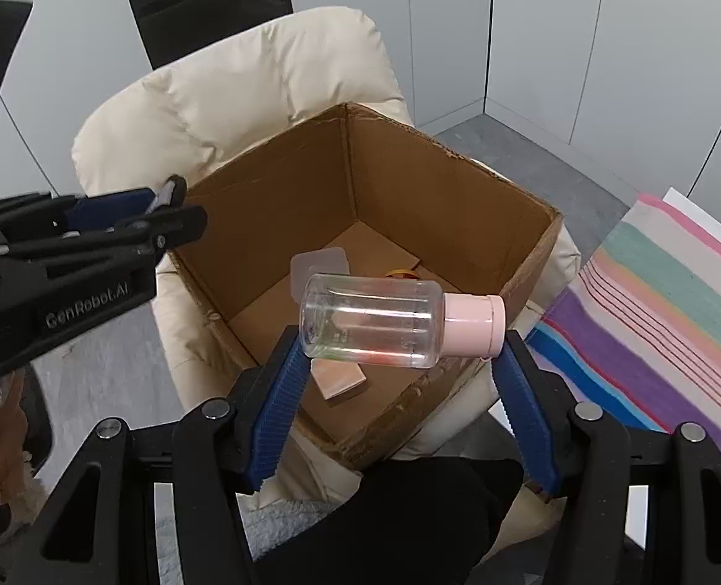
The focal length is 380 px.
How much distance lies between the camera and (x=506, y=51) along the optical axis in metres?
1.084

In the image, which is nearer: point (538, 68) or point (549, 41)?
point (549, 41)

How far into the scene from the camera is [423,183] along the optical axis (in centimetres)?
40.9

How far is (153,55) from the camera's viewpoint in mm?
641

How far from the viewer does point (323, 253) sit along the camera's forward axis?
52.5 centimetres

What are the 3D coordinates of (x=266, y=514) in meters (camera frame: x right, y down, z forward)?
(-0.090, 0.207, 0.303)

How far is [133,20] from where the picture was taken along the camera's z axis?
21.65 inches

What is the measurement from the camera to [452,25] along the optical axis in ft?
3.262

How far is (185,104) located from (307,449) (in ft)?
1.555

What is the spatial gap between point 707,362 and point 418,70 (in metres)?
1.138

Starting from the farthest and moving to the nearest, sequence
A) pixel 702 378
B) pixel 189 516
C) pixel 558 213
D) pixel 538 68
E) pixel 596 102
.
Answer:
pixel 538 68 > pixel 596 102 > pixel 702 378 > pixel 558 213 > pixel 189 516

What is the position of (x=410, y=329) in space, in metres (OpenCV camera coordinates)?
(0.014, 0.011, 0.112)

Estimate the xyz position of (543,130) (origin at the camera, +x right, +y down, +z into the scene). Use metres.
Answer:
(0.660, -0.578, 1.177)

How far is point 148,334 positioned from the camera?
1.029 m

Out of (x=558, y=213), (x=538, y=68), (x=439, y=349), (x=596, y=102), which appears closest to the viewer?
(x=439, y=349)

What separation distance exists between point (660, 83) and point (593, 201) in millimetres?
471

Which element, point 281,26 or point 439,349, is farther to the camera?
point 281,26

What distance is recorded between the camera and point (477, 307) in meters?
0.109

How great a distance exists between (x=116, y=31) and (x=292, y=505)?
0.899m

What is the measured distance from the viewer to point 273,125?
20.66 inches

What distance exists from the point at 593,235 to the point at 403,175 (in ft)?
2.836

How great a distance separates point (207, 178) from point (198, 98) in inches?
7.23

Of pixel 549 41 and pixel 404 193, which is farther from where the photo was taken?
pixel 549 41
